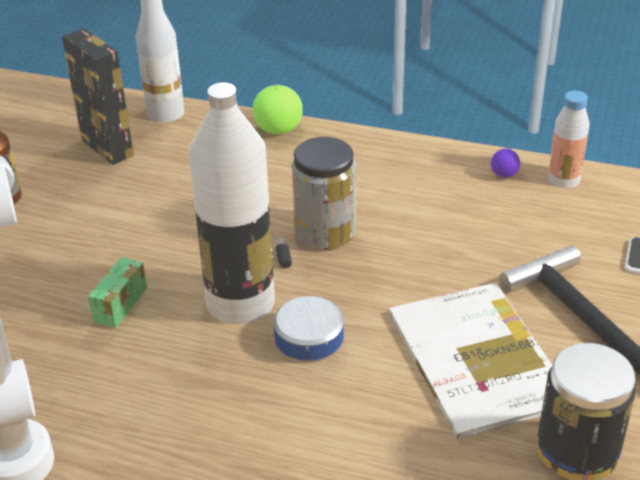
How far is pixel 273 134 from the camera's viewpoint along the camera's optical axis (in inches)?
65.74

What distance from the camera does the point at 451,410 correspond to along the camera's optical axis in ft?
3.976

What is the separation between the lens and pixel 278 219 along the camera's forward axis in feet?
4.934

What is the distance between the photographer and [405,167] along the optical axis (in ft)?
5.232

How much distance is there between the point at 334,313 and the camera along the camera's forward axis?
4.272ft

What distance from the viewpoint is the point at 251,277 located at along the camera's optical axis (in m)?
1.300

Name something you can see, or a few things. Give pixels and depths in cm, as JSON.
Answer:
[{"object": "plug", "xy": [283, 253], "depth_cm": 142.3}, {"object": "box", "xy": [98, 95], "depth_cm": 154.1}]

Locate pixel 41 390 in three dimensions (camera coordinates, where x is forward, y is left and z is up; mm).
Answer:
(1261, 326, -176)

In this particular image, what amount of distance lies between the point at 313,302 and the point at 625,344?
0.374m

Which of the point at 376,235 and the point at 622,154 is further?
the point at 622,154

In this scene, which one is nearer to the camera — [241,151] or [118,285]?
[241,151]

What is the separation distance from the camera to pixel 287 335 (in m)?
1.275

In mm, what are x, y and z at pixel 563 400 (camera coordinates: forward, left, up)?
(1086, -246, -162)

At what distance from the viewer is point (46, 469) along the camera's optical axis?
3.792 feet

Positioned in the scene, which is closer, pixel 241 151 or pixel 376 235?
pixel 241 151

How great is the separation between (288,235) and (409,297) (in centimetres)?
20.4

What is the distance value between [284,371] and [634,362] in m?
0.409

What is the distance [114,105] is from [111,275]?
32.0 centimetres
